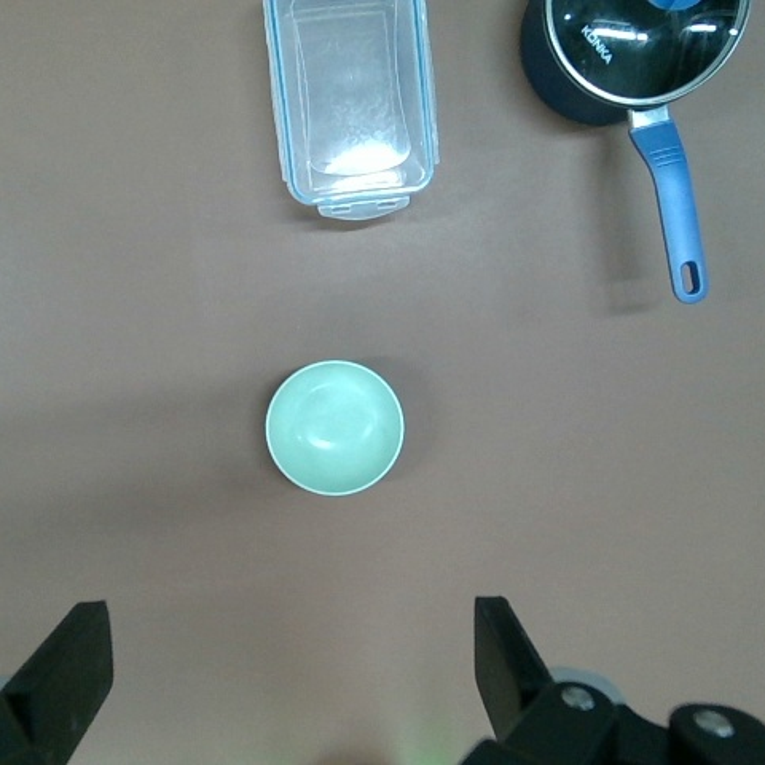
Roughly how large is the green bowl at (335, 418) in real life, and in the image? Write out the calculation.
True size ≈ 13.8 cm
Edges: (266, 427), (404, 427)
Size in pixels = 404 - 266 = 138 px
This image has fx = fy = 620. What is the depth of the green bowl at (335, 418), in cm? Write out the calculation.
Distance = focal length * true size / size in pixels = 620 * 13.8 / 138 = 62.0 cm
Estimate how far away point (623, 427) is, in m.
0.649
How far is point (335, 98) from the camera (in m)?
0.551
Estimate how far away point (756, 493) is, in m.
0.661
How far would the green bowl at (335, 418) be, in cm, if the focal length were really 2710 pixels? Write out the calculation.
Distance = focal length * true size / size in pixels = 2710 * 13.8 / 138 = 271.0 cm
